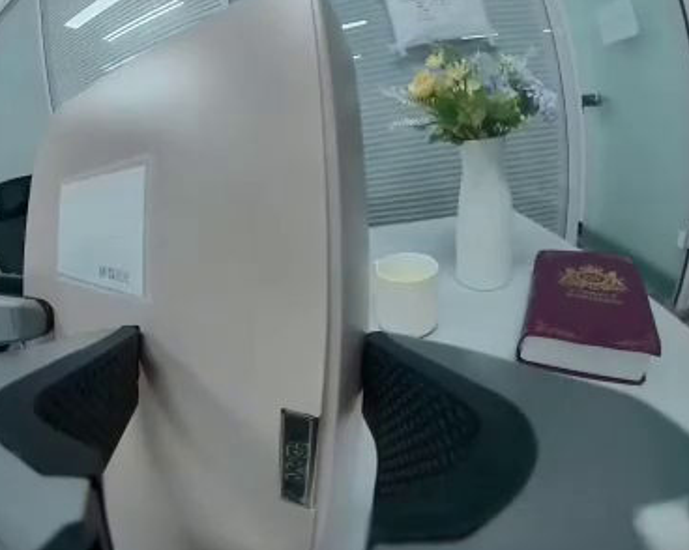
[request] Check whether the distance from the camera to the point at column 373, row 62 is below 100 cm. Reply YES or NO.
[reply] YES
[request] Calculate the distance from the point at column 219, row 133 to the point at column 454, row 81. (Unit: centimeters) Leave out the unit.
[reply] 36.5
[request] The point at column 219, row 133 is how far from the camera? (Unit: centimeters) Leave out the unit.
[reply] 6.2
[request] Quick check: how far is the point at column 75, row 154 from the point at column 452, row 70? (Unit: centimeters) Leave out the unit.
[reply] 39.7
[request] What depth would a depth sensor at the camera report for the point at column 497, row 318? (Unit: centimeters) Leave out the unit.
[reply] 40.4
